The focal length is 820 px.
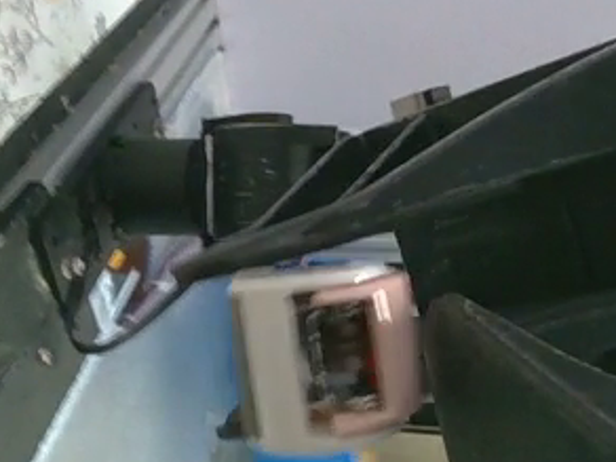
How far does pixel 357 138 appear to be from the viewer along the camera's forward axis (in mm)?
224

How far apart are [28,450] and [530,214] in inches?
12.87

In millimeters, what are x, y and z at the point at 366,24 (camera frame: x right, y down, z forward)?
(53, -193, 771)

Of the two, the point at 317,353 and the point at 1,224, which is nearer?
the point at 317,353

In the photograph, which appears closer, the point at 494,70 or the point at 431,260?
the point at 431,260

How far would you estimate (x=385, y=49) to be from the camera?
78.3 centimetres

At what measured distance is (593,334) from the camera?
175mm

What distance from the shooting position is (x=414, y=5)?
2.475ft

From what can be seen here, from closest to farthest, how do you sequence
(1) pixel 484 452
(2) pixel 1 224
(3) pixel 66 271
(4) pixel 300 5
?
(1) pixel 484 452, (2) pixel 1 224, (3) pixel 66 271, (4) pixel 300 5

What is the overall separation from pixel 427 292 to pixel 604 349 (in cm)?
5.8

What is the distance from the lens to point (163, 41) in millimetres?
639

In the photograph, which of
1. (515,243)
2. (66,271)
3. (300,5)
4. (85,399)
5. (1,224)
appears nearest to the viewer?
(515,243)

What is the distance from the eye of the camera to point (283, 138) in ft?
1.534

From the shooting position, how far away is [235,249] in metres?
0.171

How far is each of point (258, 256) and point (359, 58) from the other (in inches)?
25.50

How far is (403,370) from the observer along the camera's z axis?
0.442ft

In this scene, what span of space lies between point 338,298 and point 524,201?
9.0 cm

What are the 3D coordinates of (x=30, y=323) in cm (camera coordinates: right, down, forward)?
(-15.1, 5.1, 43.3)

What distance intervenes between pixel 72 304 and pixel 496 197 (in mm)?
326

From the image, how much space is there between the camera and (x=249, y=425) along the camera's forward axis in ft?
0.442

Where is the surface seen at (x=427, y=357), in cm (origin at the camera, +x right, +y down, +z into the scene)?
(2.1, 2.2, 15.0)

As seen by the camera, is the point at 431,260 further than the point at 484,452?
Yes

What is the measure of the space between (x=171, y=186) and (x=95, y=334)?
0.354 feet
